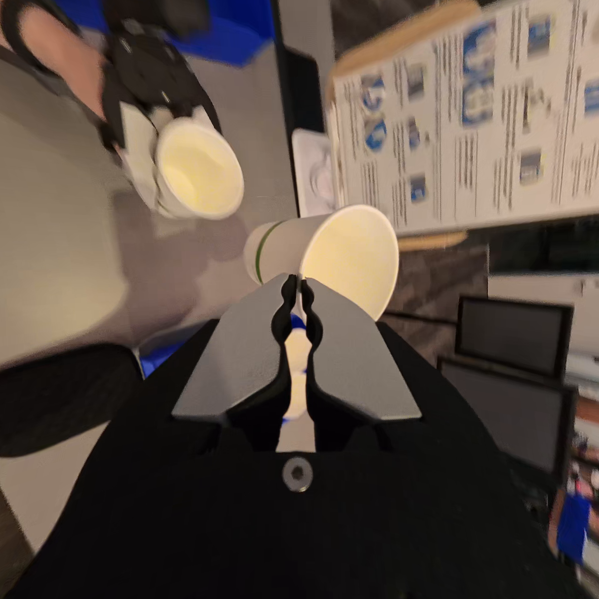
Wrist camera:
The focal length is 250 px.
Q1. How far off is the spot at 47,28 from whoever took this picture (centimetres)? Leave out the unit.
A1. 24.5

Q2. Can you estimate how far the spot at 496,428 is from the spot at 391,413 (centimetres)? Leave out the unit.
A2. 89.2

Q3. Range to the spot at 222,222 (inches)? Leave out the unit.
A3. 19.4

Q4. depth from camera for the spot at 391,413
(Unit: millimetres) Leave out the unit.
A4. 64

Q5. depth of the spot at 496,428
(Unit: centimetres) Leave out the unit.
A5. 70.2

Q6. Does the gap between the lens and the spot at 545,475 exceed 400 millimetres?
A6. yes

